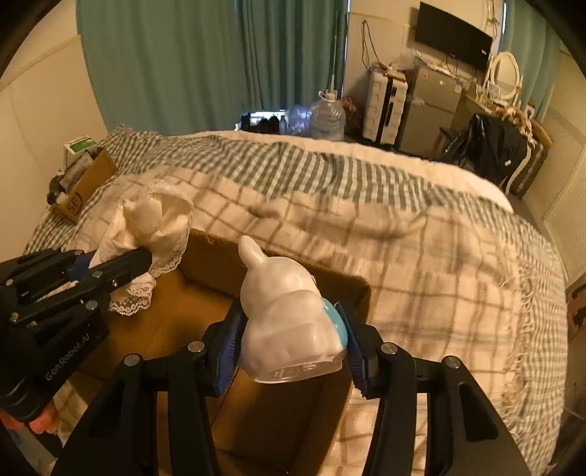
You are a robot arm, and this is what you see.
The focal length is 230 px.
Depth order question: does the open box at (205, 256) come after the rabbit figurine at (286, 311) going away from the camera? Yes
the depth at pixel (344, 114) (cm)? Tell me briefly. The estimated depth of pixel (344, 114) from the camera is 140.4 cm.
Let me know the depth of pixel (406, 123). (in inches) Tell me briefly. Seen from the camera, pixel (406, 123) lies at a depth of 56.3 in.
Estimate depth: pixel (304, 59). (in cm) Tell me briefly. Pixel (304, 59) sits 152.2 cm from the camera.
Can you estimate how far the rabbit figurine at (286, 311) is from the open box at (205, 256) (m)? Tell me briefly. Between the open box at (205, 256) and the rabbit figurine at (286, 311), the distance is 0.158 m.
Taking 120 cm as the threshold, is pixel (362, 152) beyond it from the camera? No
